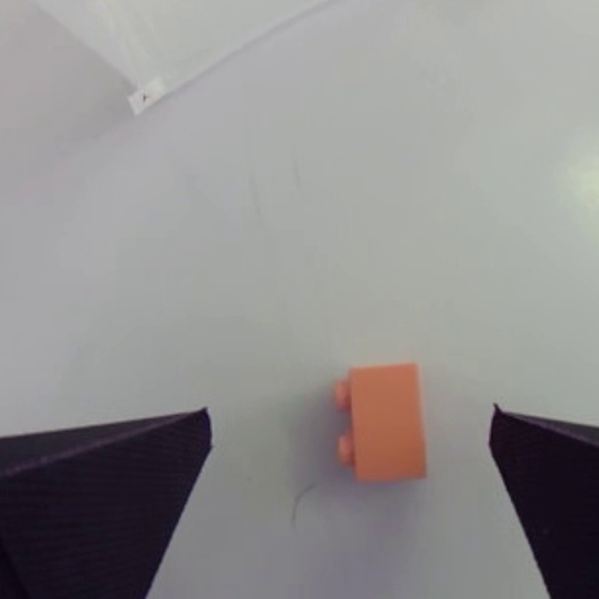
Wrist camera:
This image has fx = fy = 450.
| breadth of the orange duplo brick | 21mm |
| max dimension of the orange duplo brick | 32mm |
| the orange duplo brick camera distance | 115mm |
